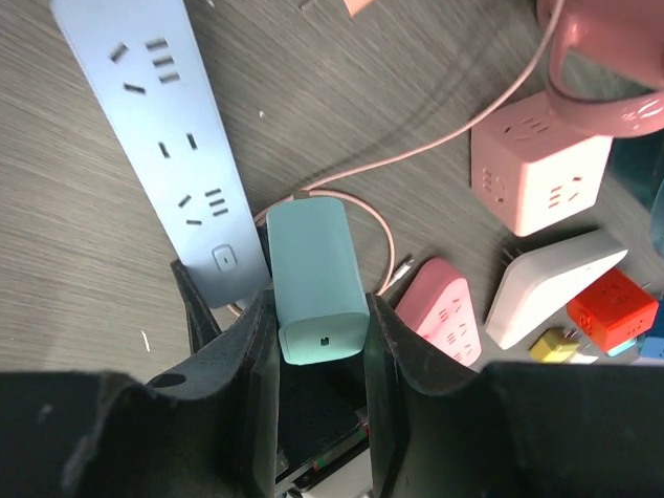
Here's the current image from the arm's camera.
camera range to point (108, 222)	22.8 cm
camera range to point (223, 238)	22.0 cm
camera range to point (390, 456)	9.2 cm
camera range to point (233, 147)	22.4 cm
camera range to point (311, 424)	19.8 cm
